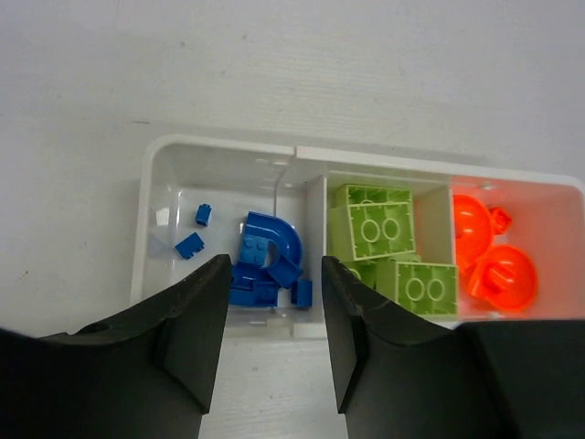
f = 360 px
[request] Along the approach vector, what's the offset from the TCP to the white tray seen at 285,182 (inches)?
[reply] ~3.3 in
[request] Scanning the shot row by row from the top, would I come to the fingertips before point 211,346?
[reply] yep
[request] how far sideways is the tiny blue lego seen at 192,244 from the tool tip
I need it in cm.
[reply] left by 5.8 cm
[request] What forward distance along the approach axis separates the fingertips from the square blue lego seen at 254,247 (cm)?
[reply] ~4.6 cm
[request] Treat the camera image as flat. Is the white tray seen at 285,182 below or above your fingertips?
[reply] above
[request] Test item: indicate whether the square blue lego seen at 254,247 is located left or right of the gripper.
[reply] left
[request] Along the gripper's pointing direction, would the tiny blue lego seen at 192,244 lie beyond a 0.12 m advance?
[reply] nope
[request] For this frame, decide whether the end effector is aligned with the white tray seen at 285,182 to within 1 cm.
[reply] nope
